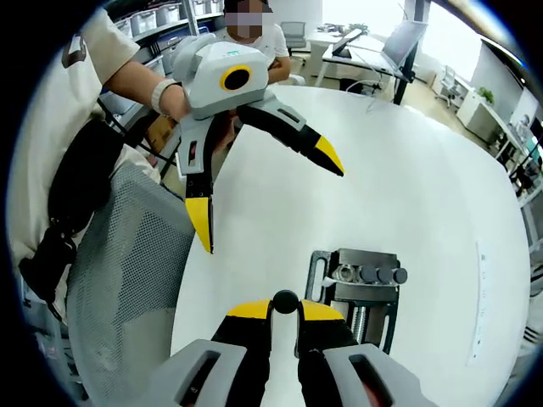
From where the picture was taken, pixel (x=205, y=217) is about 14.1 cm away.
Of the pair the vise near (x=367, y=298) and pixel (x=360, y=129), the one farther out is pixel (x=360, y=129).
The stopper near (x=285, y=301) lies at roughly 11.0 cm from the camera.
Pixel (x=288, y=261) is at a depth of 23.4 cm.
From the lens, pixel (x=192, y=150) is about 14.5 cm away.
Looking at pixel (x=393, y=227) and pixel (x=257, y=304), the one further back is pixel (x=393, y=227).
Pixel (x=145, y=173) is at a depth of 20.9 cm.
